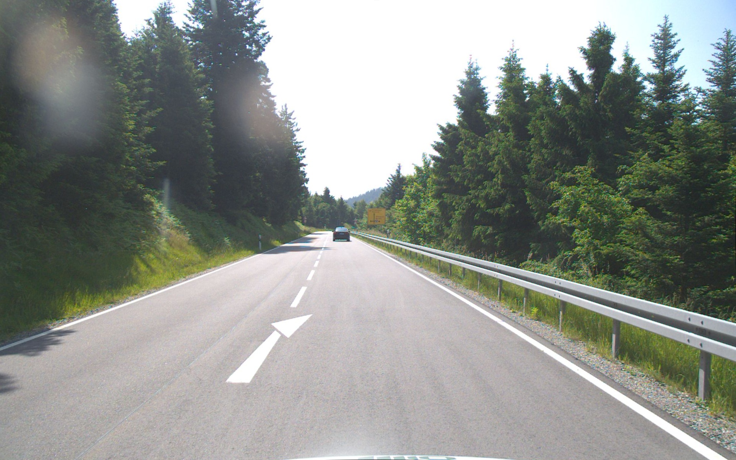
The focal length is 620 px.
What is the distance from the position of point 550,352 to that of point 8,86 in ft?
41.4

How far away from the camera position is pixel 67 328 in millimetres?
10049

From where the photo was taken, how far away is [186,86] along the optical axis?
135 feet

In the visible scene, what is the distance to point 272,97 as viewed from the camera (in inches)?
3048

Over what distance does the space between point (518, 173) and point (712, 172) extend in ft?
43.5

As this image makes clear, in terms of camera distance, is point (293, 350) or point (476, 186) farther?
point (476, 186)

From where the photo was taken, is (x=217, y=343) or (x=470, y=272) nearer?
(x=217, y=343)

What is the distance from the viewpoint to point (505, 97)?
40.0m

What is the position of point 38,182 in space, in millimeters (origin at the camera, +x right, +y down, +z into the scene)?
(-9133, -1129, 16865)

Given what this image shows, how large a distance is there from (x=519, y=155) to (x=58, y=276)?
2532 centimetres

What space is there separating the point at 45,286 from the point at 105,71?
32.6 ft

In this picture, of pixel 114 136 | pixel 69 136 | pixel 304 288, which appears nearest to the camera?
pixel 304 288

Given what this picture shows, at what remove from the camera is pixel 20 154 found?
1398 centimetres

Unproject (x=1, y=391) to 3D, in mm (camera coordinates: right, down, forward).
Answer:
(-3646, 1544, 6063)

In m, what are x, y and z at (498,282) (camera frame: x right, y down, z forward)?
(2.92, 1.26, 14.59)

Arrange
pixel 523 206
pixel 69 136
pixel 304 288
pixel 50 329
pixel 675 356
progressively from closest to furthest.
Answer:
pixel 675 356
pixel 50 329
pixel 304 288
pixel 69 136
pixel 523 206

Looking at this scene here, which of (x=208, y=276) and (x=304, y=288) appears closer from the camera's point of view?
(x=304, y=288)

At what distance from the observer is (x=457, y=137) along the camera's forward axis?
45.7m

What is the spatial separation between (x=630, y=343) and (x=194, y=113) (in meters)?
38.8

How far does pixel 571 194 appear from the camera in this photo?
26124mm

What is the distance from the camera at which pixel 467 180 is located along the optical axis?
39059mm

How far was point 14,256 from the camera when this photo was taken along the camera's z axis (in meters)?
14.6

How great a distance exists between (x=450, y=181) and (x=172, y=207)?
1928 cm
